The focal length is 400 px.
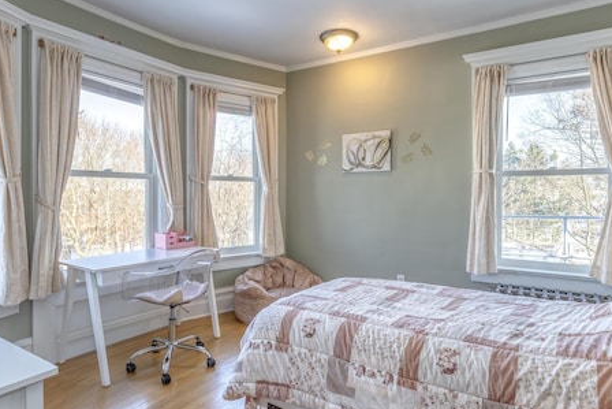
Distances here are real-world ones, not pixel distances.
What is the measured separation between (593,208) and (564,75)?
1064 millimetres

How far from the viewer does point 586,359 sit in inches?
53.0

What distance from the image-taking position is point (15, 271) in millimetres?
2564

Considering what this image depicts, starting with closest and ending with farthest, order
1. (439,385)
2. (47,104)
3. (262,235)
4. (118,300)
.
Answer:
1. (439,385)
2. (47,104)
3. (118,300)
4. (262,235)

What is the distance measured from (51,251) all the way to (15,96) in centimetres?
106

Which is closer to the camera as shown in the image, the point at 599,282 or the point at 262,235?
the point at 599,282

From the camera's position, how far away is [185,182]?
3831mm

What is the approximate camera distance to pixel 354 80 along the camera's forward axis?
4.16 meters

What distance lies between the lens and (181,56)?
3.79m

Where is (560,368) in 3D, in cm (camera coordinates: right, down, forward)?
(85, 55, 135)

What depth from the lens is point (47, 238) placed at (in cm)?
276

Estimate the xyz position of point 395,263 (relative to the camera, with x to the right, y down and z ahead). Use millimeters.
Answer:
(879, 577, 3955)

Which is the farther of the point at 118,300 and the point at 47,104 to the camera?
the point at 118,300

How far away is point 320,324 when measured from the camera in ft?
6.01

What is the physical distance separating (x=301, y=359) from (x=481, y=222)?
7.32ft

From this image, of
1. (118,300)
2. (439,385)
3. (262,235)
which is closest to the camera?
(439,385)

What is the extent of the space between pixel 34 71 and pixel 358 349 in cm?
280

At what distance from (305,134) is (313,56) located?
2.72 ft

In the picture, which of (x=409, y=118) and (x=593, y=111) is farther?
(x=409, y=118)

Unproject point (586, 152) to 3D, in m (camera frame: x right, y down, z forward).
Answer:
(2.18, -0.40, 3.14)

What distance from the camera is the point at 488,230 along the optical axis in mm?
3375

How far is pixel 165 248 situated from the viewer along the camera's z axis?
3.42m

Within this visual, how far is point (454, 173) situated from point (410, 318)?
217cm
